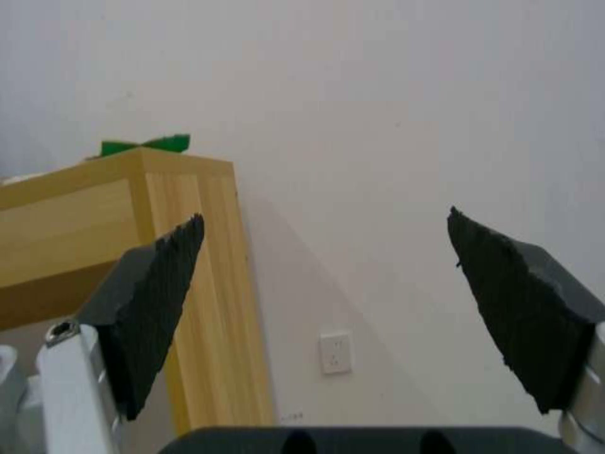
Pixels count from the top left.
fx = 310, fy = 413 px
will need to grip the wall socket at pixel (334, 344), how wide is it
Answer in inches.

3.5

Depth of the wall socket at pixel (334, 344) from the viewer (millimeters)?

861

